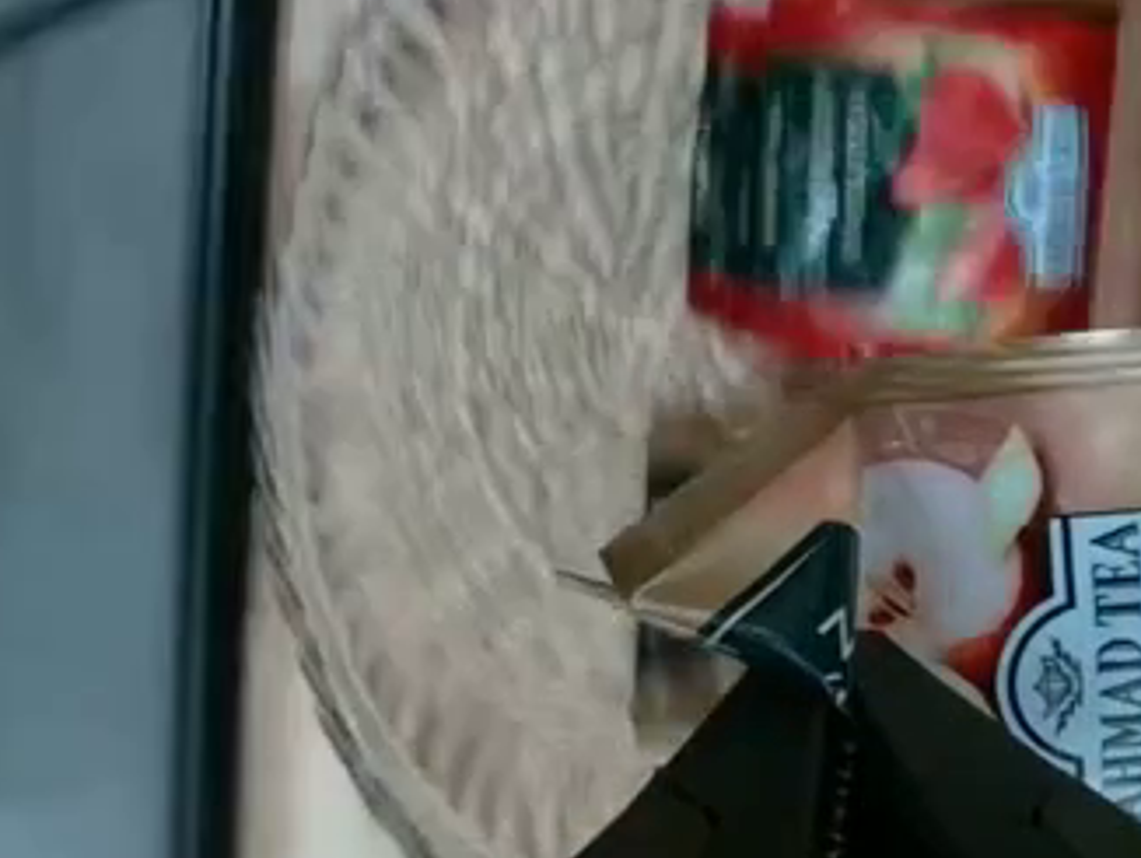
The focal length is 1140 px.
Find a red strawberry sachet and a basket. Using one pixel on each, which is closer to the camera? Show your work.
Red strawberry sachet: at (901, 145), depth ≈ 20.6 cm
Basket: at (488, 344), depth ≈ 35.2 cm
Compare the depths: 20.6 < 35.2
Closer to the camera: red strawberry sachet
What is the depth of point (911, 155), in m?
0.207
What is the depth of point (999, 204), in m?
0.210
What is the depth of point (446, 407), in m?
0.361
